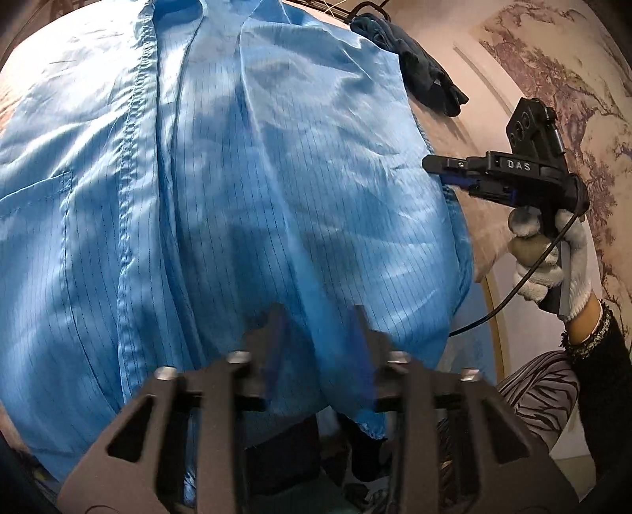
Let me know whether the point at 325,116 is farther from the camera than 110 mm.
Yes.
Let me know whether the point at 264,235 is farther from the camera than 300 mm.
No.
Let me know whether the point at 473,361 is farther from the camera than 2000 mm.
No.
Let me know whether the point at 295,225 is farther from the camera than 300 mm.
No.
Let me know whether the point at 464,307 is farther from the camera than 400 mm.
Yes.
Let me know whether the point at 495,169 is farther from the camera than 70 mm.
Yes.
